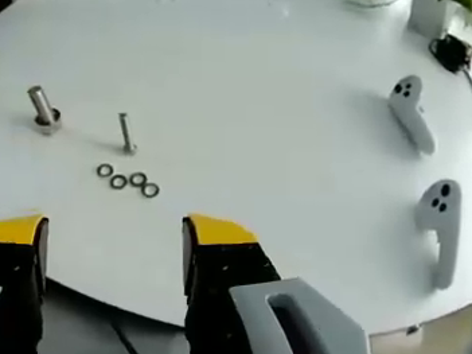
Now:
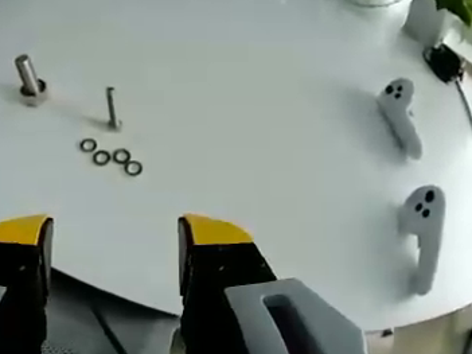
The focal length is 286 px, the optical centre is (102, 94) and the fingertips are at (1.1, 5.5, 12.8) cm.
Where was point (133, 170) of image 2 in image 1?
[150, 192]
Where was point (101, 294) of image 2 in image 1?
[120, 312]
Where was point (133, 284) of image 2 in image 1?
[150, 301]
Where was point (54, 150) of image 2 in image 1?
[70, 176]
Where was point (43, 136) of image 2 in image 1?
[59, 163]
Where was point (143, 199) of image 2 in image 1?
[159, 220]
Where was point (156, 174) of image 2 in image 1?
[172, 193]
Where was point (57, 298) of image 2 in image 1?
[76, 318]
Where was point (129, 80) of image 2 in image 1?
[141, 103]
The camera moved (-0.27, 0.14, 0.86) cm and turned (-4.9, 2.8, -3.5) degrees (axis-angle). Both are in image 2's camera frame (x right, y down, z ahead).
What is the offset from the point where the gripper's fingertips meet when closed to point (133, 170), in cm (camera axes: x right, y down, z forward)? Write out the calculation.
Same point in image 1: (150, 192)
Lens distortion: small
Without the rotation = (150, 192) rotated by (4.9, -2.8, 3.5) degrees = (130, 167)
Shift in x = 130 - 133 = -3 px, too small to triangulate
Depth by eye ~ 28.4 cm
Right of the camera ~ 3.2 cm
Down from the camera ~ 7.7 cm
From the fingertips = (right, down, depth) - fingertips = (3.2, 7.7, 28.4) - (1.1, 5.5, 12.8) = (2.1, 2.2, 15.6) cm
Between the fingers? no
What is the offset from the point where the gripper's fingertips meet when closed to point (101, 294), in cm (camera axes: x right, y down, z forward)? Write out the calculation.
Same point in image 1: (120, 312)
Lens distortion: too large to triangulate
Depth by eye ~ 20.2 cm
Right of the camera ~ -0.1 cm
Down from the camera ~ 17.1 cm
From the fingertips = (right, down, depth) - fingertips = (-0.1, 17.1, 20.2) - (1.1, 5.5, 12.8) = (-1.2, 11.6, 7.4) cm
Between the fingers? no
